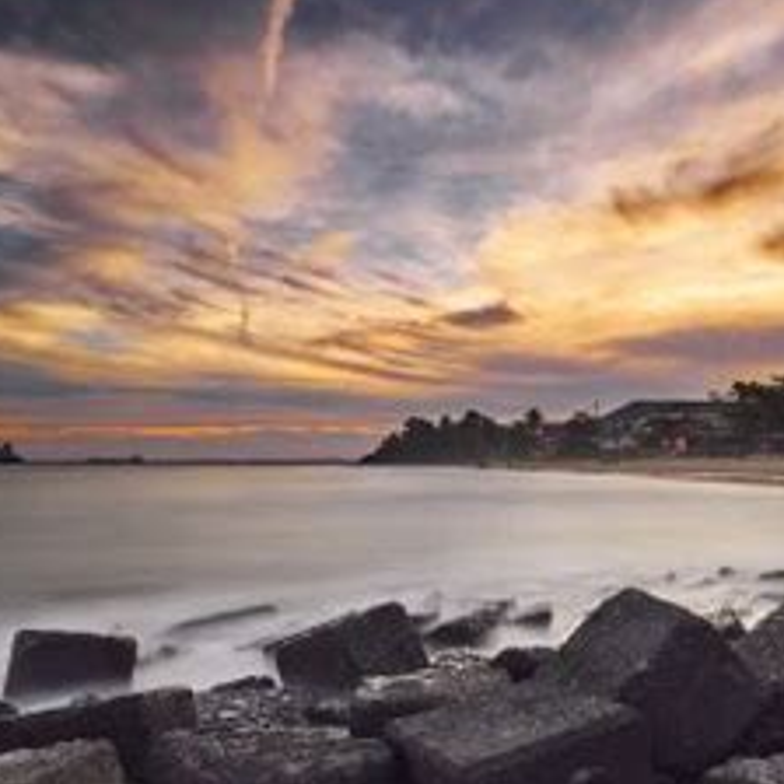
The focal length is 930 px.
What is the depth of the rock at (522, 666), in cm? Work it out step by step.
Edges: (488, 662), (552, 660)
Real span ≈ 35.3 cm
Apparent span = √((552 − 488)² + (662 − 660)²) = 64 px
Depth = focal length × real span ÷ apparent span = 930 × 35.3 ÷ 64 = 513.0 cm
